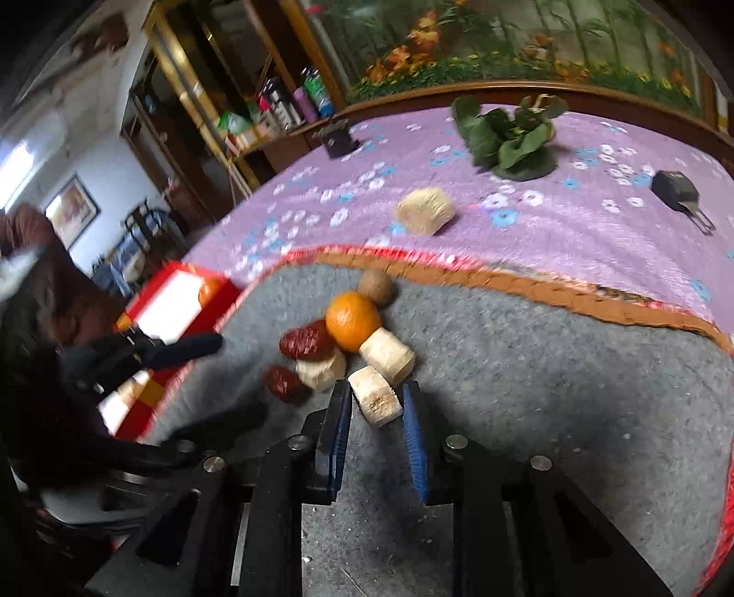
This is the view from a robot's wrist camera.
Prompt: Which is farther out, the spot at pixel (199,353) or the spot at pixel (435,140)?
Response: The spot at pixel (435,140)

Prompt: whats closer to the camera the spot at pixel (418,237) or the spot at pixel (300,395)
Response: The spot at pixel (300,395)

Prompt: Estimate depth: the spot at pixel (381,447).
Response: 12.4cm

